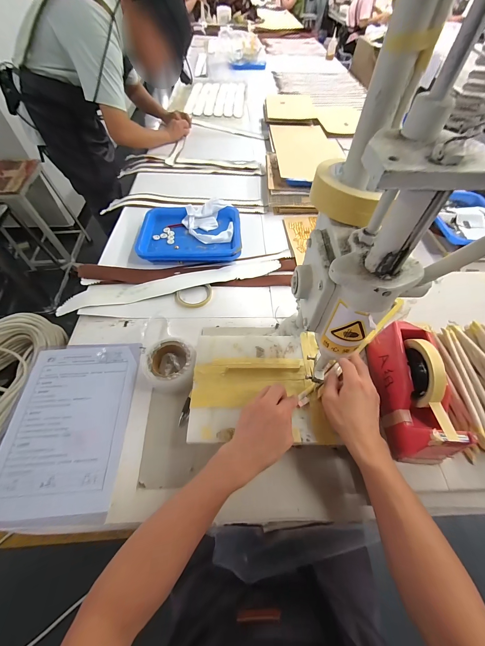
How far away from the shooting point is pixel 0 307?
1416 millimetres

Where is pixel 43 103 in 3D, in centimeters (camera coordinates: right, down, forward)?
(-72.9, -80.6, 94.1)

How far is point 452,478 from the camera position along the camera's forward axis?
375mm

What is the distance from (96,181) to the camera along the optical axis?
3.829ft

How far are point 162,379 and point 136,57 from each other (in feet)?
3.97

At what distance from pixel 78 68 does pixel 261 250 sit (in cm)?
85.6

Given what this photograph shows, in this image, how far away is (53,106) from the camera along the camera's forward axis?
3.157 ft

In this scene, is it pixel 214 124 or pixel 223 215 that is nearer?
pixel 223 215

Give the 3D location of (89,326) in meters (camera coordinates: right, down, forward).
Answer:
(-0.347, 0.008, 0.582)

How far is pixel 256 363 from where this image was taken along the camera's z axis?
475 millimetres

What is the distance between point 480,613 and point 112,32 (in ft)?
4.84

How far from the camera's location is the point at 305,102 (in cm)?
121.0

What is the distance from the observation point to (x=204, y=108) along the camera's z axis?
132.8 cm

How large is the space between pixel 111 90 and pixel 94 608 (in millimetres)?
1269

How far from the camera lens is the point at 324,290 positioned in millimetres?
270

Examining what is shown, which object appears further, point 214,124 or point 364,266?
point 214,124

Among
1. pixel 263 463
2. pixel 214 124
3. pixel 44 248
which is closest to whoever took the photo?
pixel 263 463

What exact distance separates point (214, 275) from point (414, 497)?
575 millimetres

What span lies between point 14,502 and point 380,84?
69.3 centimetres

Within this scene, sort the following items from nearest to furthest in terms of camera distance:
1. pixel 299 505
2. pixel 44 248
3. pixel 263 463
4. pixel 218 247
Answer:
1. pixel 263 463
2. pixel 299 505
3. pixel 218 247
4. pixel 44 248

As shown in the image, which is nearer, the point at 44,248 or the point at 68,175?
the point at 68,175

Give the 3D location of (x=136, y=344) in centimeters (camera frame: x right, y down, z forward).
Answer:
(-23.3, 4.6, 56.1)

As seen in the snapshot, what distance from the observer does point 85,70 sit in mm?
826
